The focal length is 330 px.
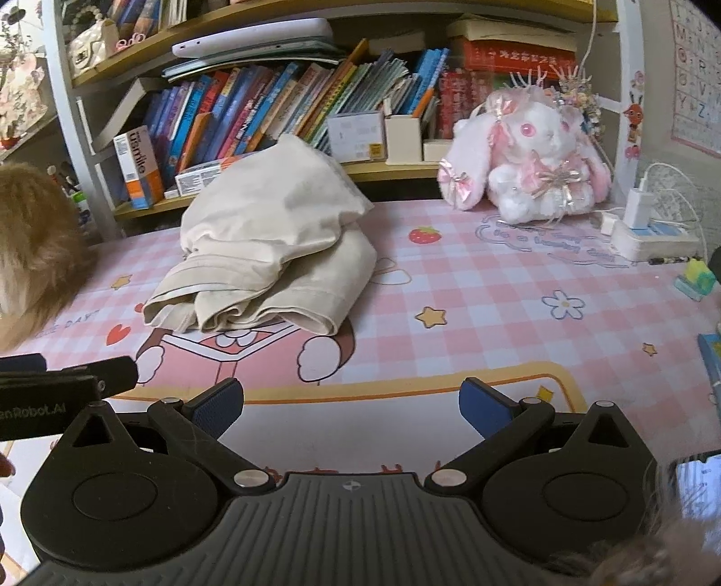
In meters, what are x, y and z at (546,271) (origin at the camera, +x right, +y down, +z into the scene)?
(0.196, -0.029, 0.291)

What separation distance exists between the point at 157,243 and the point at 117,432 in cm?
48.1

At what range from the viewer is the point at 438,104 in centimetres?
43.5

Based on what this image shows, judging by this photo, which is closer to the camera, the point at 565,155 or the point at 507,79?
the point at 565,155

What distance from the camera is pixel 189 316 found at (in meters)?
0.27

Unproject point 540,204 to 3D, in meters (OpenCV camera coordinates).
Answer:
(0.222, -0.111, 0.334)

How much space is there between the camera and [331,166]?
1.090 ft

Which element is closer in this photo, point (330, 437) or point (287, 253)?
point (330, 437)

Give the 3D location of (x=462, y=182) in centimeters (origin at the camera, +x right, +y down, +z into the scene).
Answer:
(13.9, -14.4, 37.7)

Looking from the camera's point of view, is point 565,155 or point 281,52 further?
point 281,52

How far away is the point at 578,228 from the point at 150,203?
2.144ft

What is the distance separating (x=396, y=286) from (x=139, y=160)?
470 millimetres

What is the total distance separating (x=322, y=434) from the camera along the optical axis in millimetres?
192

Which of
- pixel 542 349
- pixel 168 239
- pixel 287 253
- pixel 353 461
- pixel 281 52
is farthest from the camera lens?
pixel 168 239

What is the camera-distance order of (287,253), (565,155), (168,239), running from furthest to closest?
(168,239), (565,155), (287,253)

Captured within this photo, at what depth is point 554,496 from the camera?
4.4 centimetres

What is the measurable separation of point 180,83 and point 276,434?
22.66 inches

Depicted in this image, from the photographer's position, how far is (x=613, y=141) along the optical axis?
1.213 ft

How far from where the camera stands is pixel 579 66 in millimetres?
346

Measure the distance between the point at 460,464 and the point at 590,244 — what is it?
1.258 ft

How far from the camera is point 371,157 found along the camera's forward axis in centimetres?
47.9

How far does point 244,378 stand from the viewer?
233 millimetres

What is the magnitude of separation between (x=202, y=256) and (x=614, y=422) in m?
0.30
